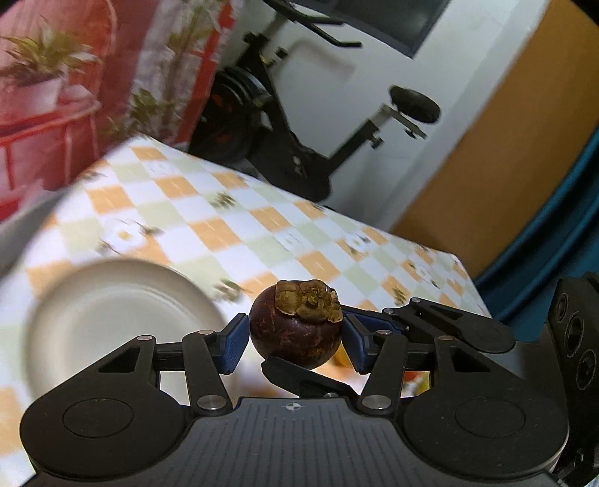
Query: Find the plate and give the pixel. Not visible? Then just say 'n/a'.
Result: (112, 311)
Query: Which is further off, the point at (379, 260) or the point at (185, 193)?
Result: the point at (379, 260)
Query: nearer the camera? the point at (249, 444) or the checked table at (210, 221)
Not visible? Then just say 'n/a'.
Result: the point at (249, 444)
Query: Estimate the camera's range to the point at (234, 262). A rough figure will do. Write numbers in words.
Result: thirty-four centimetres
